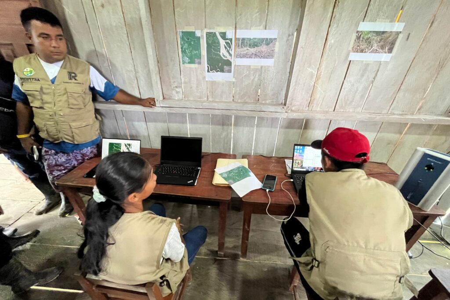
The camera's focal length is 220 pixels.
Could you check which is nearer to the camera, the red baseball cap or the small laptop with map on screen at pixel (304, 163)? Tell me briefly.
The red baseball cap, by the look of it.

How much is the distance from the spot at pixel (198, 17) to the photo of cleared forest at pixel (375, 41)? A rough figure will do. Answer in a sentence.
The distance is about 3 ft.

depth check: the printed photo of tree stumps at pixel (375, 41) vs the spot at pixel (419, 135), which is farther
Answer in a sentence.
I think the spot at pixel (419, 135).

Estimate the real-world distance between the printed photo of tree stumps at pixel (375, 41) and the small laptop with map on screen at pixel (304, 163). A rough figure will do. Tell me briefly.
Roughly 3 ft in a straight line.

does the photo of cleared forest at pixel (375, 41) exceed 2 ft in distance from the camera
Yes.

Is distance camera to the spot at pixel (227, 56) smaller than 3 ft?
No.

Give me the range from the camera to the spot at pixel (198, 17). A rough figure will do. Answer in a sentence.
It's 4 ft away.

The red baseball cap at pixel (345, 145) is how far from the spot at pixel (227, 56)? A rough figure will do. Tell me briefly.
Around 3 ft.

